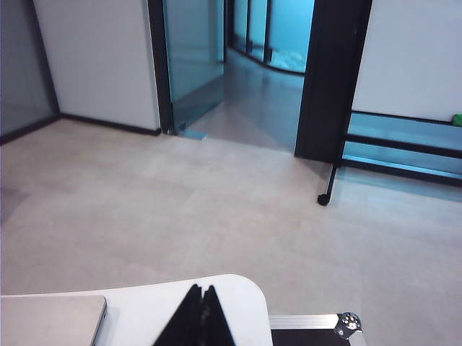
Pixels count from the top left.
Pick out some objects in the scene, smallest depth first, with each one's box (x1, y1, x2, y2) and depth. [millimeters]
1. silver laptop: [0, 296, 106, 346]; 372 mm
2. rolling whiteboard: [352, 0, 462, 121]; 1568 mm
3. glass door: [0, 0, 58, 139]; 2584 mm
4. glass door: [163, 0, 225, 131]; 2628 mm
5. glass door: [269, 0, 314, 73]; 4293 mm
6. glass door: [248, 0, 268, 62]; 4604 mm
7. glass door: [233, 0, 248, 52]; 4821 mm

